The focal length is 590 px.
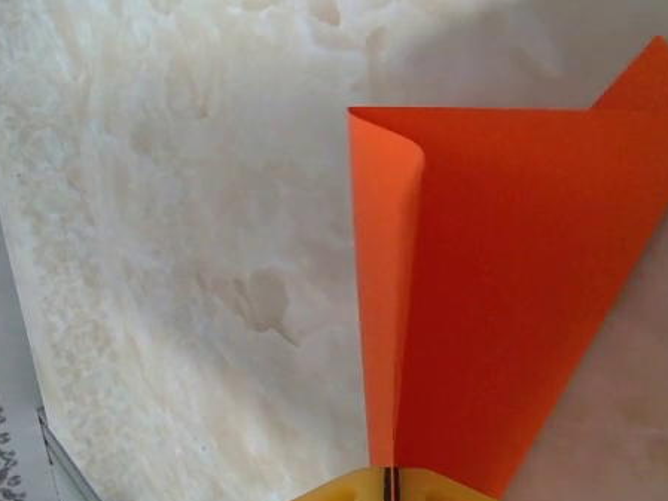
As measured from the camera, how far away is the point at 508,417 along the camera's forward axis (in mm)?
130

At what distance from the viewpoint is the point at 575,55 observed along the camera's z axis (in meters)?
0.110

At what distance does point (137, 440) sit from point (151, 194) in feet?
0.668

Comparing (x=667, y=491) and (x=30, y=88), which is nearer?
(x=667, y=491)

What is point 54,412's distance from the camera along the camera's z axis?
2.114ft

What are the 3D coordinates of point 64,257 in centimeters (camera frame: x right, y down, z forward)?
(-20.0, 0.6, 45.6)

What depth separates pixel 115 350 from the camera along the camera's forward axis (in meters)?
0.404

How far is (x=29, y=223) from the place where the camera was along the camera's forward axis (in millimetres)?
529

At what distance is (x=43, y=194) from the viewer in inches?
18.24

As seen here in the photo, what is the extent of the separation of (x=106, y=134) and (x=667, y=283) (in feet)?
0.970

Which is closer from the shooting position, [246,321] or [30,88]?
[246,321]

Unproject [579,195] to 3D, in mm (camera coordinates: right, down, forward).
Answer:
(44, -10, 102)

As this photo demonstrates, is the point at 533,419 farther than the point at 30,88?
No

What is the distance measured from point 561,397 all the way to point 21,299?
0.638 m

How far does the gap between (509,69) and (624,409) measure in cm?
7.5

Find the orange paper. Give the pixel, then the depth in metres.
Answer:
[509,275], 0.113 metres

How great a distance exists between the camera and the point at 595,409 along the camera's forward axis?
0.120 meters

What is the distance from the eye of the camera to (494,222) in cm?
10.8
